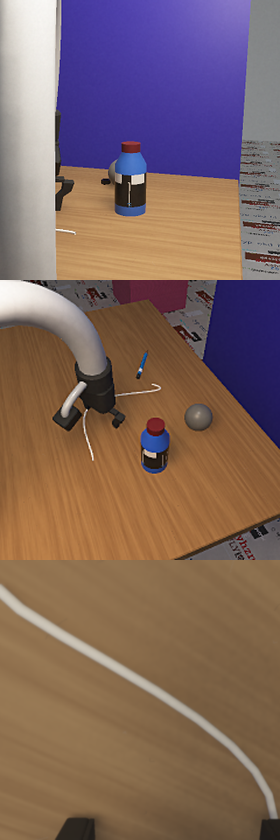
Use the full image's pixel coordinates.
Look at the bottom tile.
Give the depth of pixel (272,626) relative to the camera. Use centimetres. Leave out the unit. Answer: 9.3
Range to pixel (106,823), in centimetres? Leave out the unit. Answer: 12.1
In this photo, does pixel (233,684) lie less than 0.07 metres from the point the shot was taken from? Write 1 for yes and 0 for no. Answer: 0
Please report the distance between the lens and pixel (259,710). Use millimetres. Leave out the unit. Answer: 105
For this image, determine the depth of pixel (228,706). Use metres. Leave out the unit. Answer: 0.104
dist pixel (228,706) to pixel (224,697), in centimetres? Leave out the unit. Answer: 0.4
